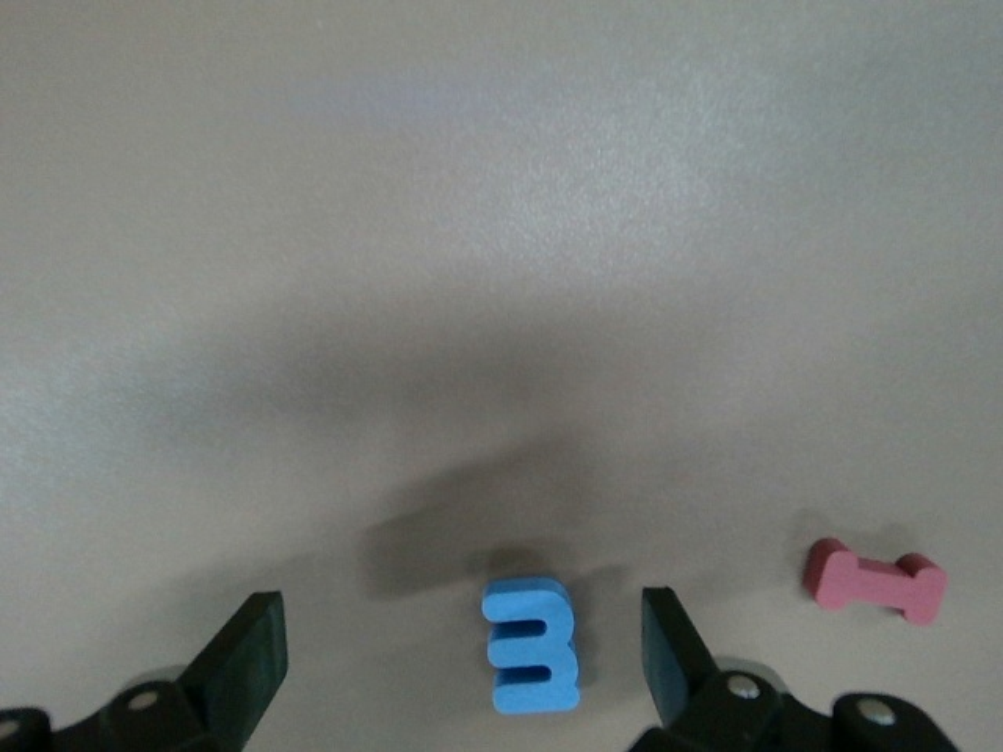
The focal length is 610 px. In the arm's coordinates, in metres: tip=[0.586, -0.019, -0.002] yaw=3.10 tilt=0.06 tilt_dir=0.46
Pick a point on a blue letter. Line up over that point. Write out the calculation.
Blue letter: at (532, 643)
Where the gripper would land: (467, 587)
Offset right in the image: about 0.019 m
Offset up in the image: about -0.012 m
Image right, in the arm's axes = (cos(yaw), sin(yaw)) = (cos(3.10), sin(3.10)) = (-0.999, 0.042)
Image up, in the arm's axes = (-sin(yaw), cos(yaw)) = (-0.042, -0.999)
Move = offset right * image right + offset up * image up = 0.019 * (-0.999, 0.042) + (-0.012) * (-0.042, -0.999) = (-0.018, 0.013) m
Goal = tip + move = (0.586, -0.019) + (-0.018, 0.013) = (0.568, -0.006) m
Length of the move = sqrt((-0.018)^2 + 0.013^2) = 0.022 m
Lined up before the move (within 0.02 m)? 0.022 >= 0.02, so no
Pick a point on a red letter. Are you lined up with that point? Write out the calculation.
Red letter: at (876, 582)
Where the gripper would land: (467, 587)
Offset right in the image: about 0.109 m
Offset up in the image: about 0.006 m
Image right, in the arm's axes = (cos(yaw), sin(yaw)) = (cos(3.10), sin(3.10)) = (-0.999, 0.042)
Image up, in the arm's axes = (-sin(yaw), cos(yaw)) = (-0.042, -0.999)
Move = offset right * image right + offset up * image up = 0.109 * (-0.999, 0.042) + 0.006 * (-0.042, -0.999) = (-0.109, -0.001) m
Goal = tip + move = (0.586, -0.019) + (-0.109, -0.001) = (0.477, -0.020) m
Length of the move = sqrt((-0.109)^2 + (-0.001)^2) = 0.109 m
Lined up (within 0.02 m)? 0.109 >= 0.02, so no
